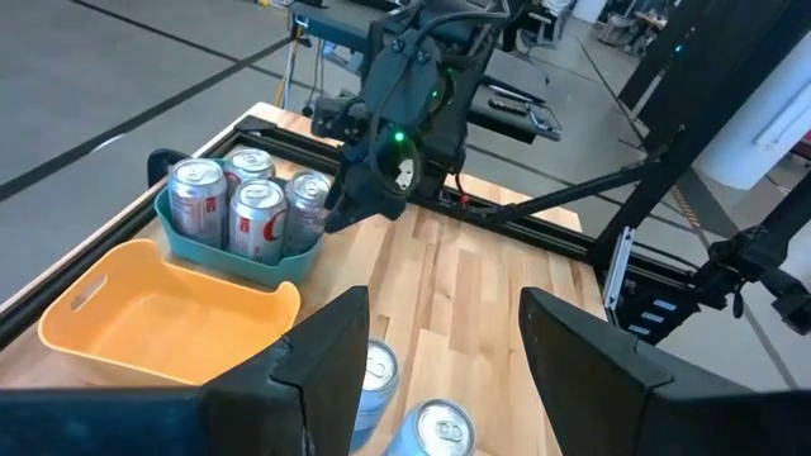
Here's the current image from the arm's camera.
> gripper left of the teal tray at pixel column 292, row 271?
Options: No | Yes
No
> The silver-grey can at pixel column 437, row 432 is where the silver can at pixel column 198, row 188 has to end up. Which way does it move, left or right?
Options: right | left
right
> Which way, closer to the camera or farther from it, must the teal tray at pixel column 292, row 271 be carried to arrive at the silver-grey can at pixel column 437, row 432?
Options: closer | farther
closer
> In screen terms, is the silver can at pixel column 198, row 188 up or down from the silver-grey can at pixel column 437, row 432?
Options: down | up
up
> To be placed on the teal tray at pixel column 292, row 271, does the silver can at pixel column 198, row 188 have to go down or up in the frame?
Options: down | up
down
